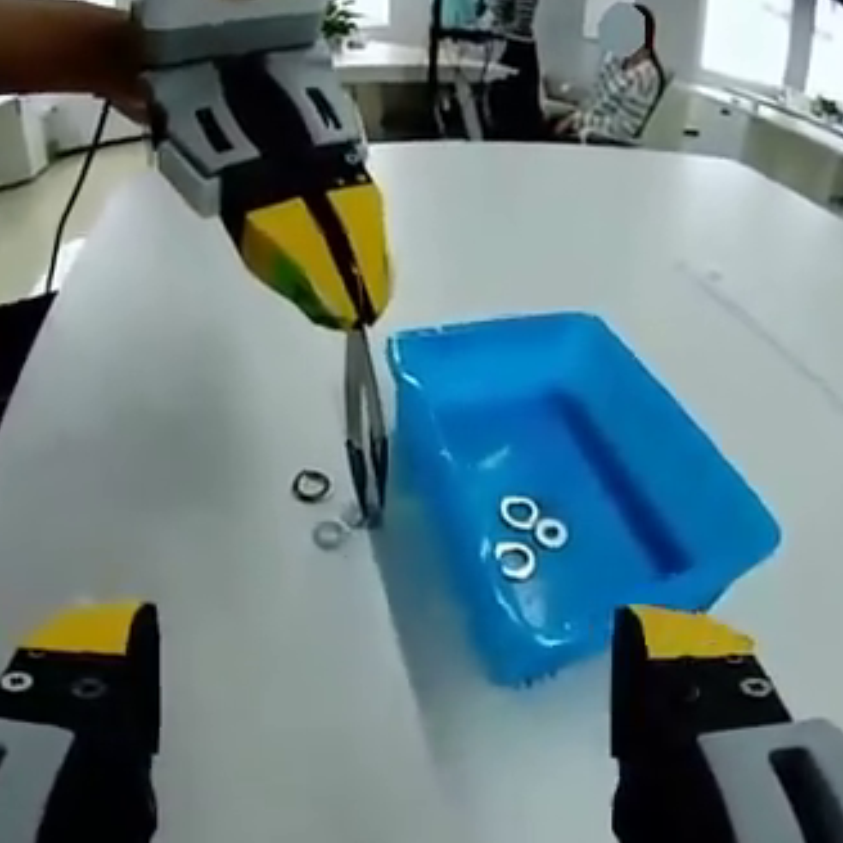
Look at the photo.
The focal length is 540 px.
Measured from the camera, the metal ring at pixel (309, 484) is two hundred fifty-five millimetres away.
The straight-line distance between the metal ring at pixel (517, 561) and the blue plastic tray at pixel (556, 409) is one hundred eight millimetres.
